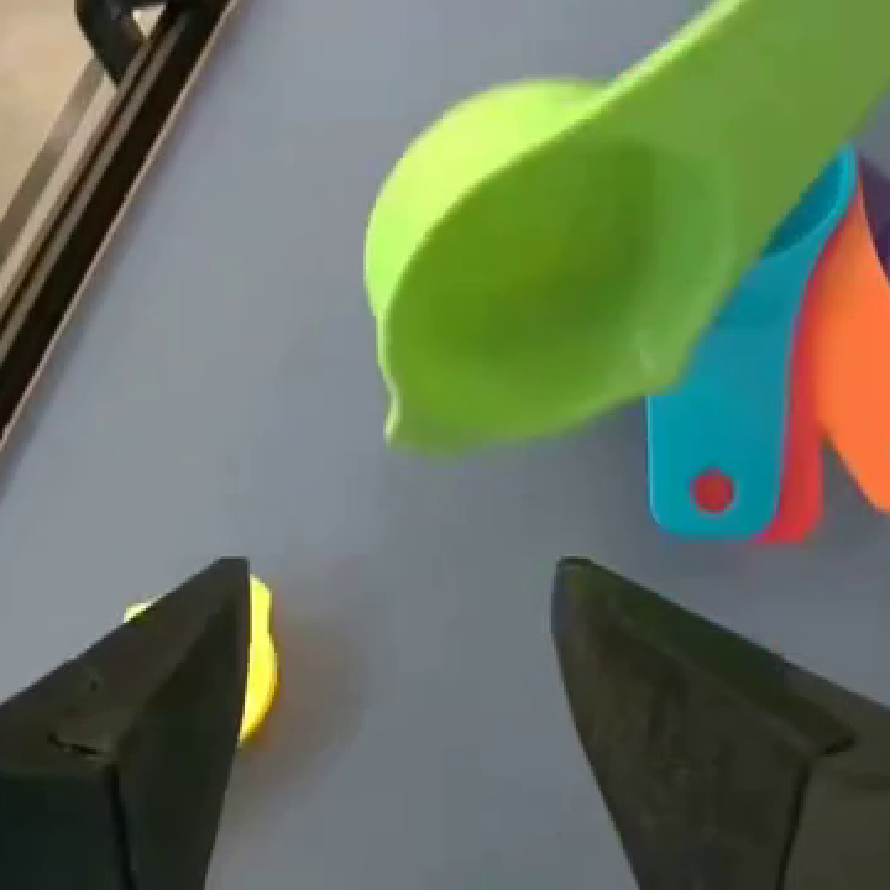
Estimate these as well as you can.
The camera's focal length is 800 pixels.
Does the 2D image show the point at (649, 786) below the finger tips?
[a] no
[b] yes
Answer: [b]
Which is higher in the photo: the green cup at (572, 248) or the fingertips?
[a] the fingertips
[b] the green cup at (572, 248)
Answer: [b]
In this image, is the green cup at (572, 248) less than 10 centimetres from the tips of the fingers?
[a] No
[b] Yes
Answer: [b]
